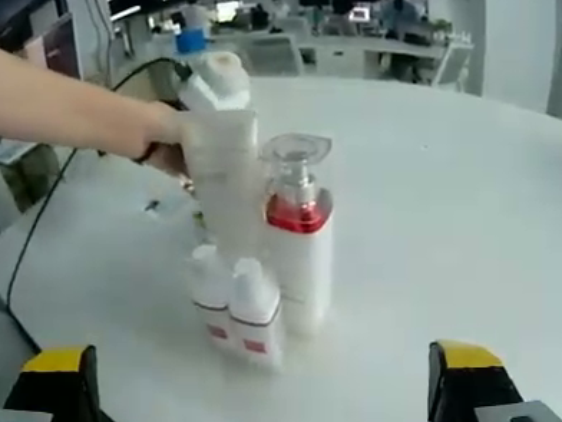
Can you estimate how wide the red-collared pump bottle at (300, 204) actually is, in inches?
The red-collared pump bottle at (300, 204): about 1.7 inches.
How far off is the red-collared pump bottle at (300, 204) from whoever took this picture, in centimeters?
Close to 18.2 centimeters.
